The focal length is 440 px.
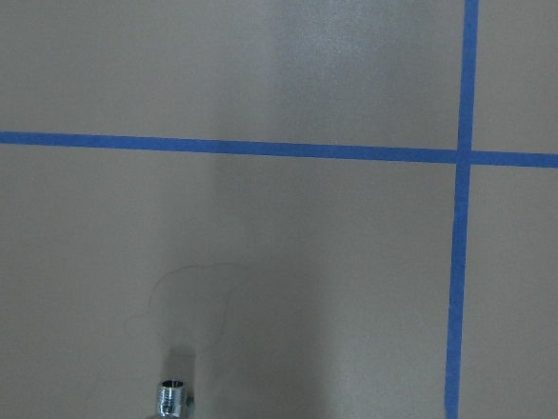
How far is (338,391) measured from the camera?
12.85 inches

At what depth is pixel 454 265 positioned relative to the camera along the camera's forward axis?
0.32m

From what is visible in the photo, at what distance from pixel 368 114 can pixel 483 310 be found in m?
0.17

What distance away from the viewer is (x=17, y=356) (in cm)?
35.3

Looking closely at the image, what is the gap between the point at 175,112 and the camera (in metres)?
0.35

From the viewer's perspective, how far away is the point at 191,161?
13.56 inches

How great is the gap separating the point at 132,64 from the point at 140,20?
36 millimetres

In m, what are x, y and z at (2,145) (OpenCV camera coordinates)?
(-0.227, -0.053, 0.361)

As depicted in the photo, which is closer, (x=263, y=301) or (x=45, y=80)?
(x=263, y=301)

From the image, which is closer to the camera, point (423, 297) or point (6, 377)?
point (423, 297)

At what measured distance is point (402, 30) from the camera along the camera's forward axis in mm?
331

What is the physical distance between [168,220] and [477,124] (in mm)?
245

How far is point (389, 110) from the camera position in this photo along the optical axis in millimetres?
330

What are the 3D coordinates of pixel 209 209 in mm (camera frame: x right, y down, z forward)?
(-54, 0, 342)

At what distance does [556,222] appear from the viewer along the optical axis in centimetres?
31.5

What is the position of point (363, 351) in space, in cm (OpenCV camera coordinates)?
(6.3, 10.6, 32.6)

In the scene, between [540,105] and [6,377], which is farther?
[6,377]

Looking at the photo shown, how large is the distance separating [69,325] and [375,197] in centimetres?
26.1

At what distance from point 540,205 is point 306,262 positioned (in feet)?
0.57

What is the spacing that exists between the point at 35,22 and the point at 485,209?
385 mm

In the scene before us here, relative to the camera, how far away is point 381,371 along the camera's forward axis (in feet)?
1.06
